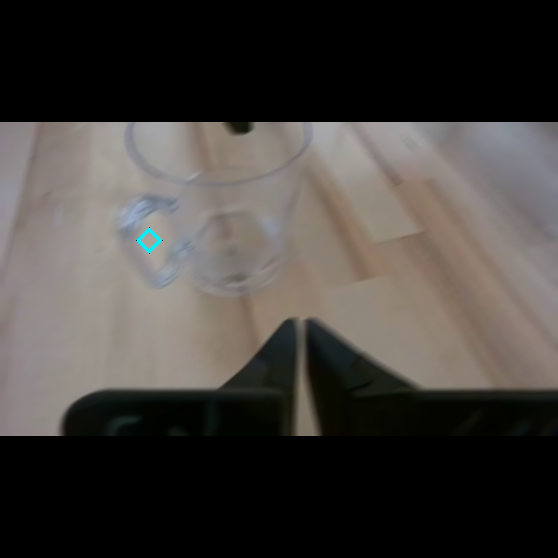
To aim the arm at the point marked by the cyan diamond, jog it 9.5 cm left and 1.5 cm up.
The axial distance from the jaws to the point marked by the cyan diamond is 8.8 cm.
